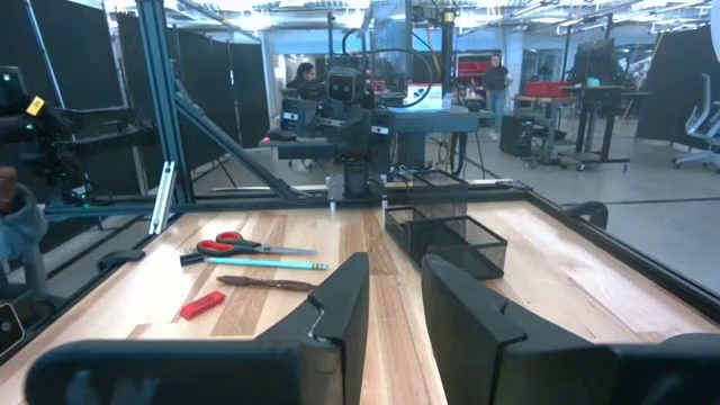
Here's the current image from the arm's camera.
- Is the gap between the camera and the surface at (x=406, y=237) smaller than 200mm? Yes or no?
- No
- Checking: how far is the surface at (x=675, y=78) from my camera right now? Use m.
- From the lens, the surface at (x=675, y=78) is about 4.22m away.
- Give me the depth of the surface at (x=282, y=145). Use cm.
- The camera sees the surface at (x=282, y=145) at a depth of 117cm.
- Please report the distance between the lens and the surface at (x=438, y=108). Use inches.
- From where the picture was taken, the surface at (x=438, y=108) is about 51in away.
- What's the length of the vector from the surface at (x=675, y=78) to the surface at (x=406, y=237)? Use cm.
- A straight line from the surface at (x=675, y=78) to the surface at (x=406, y=237) would be 535cm long.
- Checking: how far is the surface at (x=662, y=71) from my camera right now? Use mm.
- In camera coordinates, the surface at (x=662, y=71) has a depth of 4253mm.
